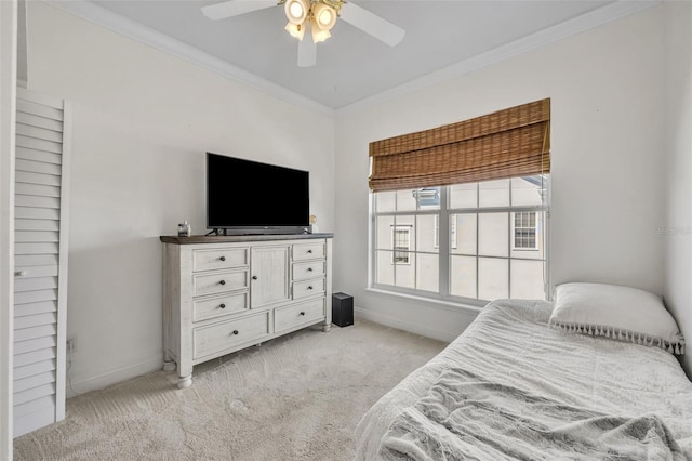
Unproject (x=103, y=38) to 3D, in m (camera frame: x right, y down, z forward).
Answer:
(-1.71, -1.35, 2.06)

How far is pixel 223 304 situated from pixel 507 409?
1.97 metres

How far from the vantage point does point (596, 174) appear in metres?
2.10

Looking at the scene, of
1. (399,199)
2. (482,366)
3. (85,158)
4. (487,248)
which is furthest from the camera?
(399,199)

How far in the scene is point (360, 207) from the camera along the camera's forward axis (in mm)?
3514

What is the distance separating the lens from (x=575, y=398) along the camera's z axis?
1014 mm

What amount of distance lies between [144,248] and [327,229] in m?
1.97

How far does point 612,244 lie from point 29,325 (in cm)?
358

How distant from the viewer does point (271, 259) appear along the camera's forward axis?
2611 mm

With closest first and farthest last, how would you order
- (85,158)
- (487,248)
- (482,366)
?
(482,366), (85,158), (487,248)

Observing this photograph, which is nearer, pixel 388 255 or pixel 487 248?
pixel 487 248

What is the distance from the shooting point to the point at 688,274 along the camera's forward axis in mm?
1418

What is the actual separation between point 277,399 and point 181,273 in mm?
1074

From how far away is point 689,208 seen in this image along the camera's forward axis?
1.41m

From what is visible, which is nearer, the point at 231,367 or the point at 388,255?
the point at 231,367

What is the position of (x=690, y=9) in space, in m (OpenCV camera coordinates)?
(1.68, -1.08, 1.43)

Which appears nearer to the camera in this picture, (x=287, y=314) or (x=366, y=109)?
(x=287, y=314)

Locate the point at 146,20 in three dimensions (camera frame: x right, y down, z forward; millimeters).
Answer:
(-1455, -1534, 2137)

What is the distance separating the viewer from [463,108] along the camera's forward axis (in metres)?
2.72

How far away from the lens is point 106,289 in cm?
208

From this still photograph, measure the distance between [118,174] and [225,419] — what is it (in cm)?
183

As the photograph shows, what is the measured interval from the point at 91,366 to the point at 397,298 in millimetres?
2589

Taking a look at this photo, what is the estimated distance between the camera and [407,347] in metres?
2.68
